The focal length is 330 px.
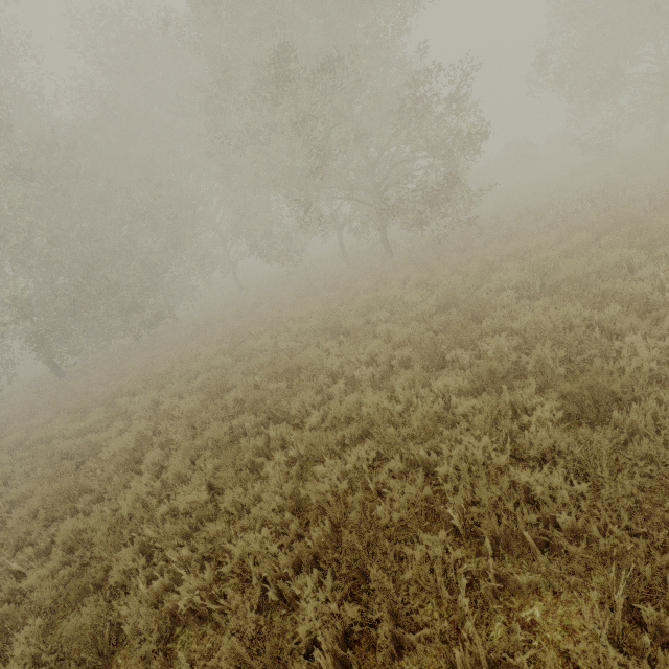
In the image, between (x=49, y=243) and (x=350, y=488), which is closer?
(x=350, y=488)

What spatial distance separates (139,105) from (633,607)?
1059 inches

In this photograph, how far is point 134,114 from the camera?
776 inches

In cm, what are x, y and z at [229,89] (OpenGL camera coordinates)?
(-413, 965, -1316)

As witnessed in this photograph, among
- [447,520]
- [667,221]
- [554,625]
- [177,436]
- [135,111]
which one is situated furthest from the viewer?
[135,111]

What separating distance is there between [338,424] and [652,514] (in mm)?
3674

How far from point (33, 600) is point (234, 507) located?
2.70 metres

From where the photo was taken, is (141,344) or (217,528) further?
(141,344)

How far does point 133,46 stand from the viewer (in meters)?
19.9

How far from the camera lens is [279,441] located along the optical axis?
5.66 metres

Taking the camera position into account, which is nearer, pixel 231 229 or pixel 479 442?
pixel 479 442

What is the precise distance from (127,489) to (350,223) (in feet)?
57.5

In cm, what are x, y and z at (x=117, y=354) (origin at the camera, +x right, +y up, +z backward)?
(-1236, -116, -1906)

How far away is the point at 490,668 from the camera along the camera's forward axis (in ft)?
7.52

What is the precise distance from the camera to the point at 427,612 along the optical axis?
2799mm

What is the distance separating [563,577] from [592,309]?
15.0 feet

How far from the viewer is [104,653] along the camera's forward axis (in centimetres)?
337

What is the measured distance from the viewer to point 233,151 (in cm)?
1636

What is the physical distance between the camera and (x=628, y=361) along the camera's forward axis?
3.88 metres

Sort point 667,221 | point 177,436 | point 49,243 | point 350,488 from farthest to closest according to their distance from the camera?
point 49,243, point 667,221, point 177,436, point 350,488

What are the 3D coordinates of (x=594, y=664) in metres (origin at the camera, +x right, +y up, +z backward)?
(1.65, -2.09, -2.12)

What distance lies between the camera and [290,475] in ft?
14.5
